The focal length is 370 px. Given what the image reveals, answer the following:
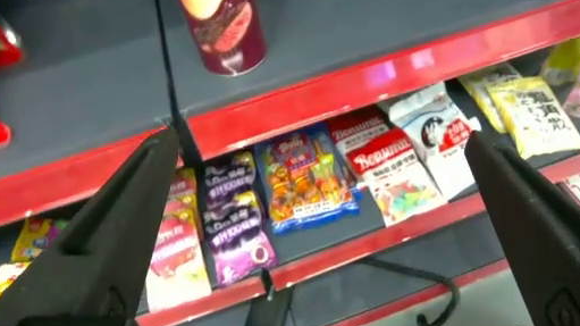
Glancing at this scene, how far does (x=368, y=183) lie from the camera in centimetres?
70.5

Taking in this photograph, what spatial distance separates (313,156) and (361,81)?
405mm

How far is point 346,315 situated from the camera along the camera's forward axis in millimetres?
990

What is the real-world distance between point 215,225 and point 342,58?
0.471 metres

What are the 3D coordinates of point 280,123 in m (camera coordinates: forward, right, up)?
(0.345, -0.008, 0.036)

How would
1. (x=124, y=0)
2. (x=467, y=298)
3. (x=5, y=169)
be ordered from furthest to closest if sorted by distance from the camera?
(x=467, y=298) > (x=124, y=0) > (x=5, y=169)

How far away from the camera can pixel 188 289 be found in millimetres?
662

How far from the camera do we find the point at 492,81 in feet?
2.670

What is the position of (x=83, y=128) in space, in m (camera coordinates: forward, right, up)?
(0.338, -0.186, 0.031)

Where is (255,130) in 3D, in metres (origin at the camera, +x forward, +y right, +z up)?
(0.343, -0.031, 0.030)

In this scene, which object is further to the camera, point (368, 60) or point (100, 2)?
point (100, 2)

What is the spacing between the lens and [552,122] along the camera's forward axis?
0.739 metres

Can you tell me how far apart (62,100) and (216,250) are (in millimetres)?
394

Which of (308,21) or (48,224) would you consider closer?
(308,21)

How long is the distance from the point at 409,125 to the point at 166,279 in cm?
54.4

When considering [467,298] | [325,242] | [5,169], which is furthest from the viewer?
[467,298]

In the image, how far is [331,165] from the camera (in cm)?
73.3

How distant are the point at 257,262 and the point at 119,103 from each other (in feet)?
1.304

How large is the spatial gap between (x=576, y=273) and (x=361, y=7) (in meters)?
0.360

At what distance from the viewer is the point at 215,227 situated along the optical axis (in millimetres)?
710

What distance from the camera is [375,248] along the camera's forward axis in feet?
2.286

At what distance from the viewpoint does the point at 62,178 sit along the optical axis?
0.334 m

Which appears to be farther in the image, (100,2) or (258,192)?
(258,192)
